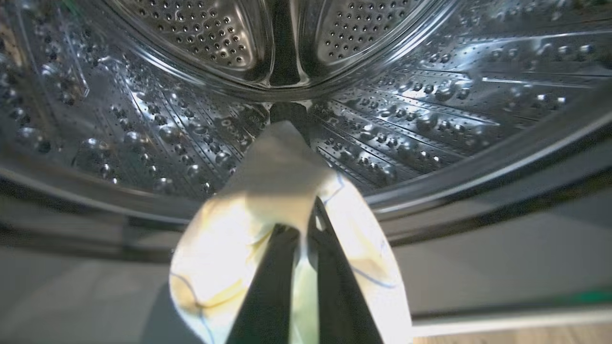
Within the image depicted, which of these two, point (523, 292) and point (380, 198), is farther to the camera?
point (380, 198)

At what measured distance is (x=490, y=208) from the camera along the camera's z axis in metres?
0.138

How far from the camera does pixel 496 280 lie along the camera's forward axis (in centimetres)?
12.6

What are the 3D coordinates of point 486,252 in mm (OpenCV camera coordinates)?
(107, 49, 133)

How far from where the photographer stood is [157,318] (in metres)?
0.141

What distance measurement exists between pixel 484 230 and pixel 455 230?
1.6cm

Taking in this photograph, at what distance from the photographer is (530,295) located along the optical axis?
113 millimetres

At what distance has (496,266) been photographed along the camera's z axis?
0.128 meters

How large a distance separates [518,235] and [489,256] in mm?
20

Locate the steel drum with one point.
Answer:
(420, 109)

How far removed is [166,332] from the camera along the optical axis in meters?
0.139

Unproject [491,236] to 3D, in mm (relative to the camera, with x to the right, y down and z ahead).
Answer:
(111, 40, 134)

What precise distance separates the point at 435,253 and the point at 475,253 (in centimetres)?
2.3

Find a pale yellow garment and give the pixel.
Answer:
(268, 186)

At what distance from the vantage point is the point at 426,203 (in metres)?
0.165

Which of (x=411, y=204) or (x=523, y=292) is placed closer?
(x=523, y=292)

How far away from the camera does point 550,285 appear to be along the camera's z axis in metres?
0.108
